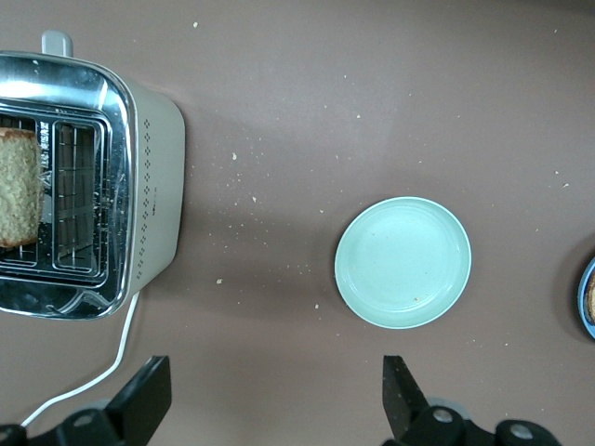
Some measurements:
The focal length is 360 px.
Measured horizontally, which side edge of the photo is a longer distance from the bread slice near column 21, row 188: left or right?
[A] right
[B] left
A
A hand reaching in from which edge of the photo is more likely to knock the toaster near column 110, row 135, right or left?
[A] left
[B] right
A
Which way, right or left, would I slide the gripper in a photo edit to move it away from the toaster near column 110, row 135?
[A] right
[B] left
A
